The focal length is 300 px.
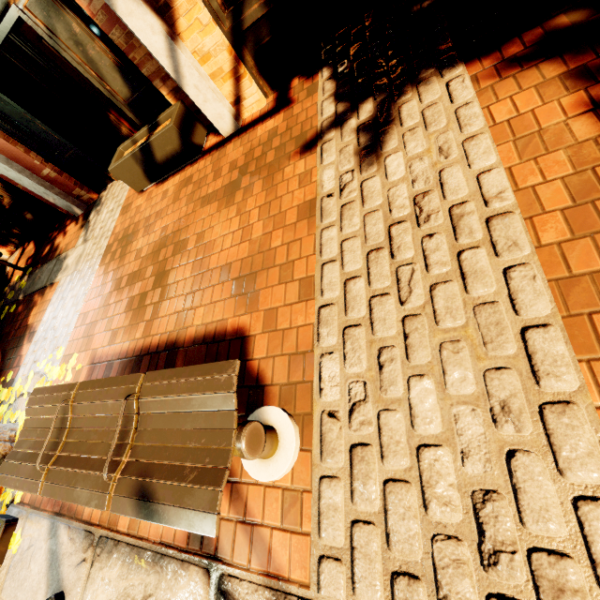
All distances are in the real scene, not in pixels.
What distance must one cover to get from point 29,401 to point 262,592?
2.43 m

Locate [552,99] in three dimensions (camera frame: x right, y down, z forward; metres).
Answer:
(1.57, -1.24, 1.86)

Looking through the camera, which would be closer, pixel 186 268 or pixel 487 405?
pixel 487 405

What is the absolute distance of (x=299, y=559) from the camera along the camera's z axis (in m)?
1.54

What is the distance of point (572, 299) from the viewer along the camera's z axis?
4.60 feet

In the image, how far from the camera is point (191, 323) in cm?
281

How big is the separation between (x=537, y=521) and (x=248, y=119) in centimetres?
454

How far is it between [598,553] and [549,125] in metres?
2.13

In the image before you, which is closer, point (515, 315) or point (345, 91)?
point (515, 315)

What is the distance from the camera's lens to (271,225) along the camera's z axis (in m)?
2.78

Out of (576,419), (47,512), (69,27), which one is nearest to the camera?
(576,419)

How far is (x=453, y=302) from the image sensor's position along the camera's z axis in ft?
5.39

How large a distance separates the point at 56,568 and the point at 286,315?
2742mm

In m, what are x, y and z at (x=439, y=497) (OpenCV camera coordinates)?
(0.62, 0.88, 1.34)

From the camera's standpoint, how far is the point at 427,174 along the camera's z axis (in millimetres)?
2074

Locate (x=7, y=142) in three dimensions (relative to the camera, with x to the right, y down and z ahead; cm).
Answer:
(-487, -262, 498)

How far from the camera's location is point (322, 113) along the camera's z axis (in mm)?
3051

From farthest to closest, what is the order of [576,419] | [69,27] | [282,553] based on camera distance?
[69,27] > [282,553] > [576,419]

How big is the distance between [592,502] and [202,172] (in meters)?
4.49

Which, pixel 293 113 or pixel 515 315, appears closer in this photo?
pixel 515 315

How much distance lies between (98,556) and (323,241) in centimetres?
289

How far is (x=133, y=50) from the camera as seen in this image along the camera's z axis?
3750 millimetres

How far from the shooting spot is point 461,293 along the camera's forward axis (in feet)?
5.38
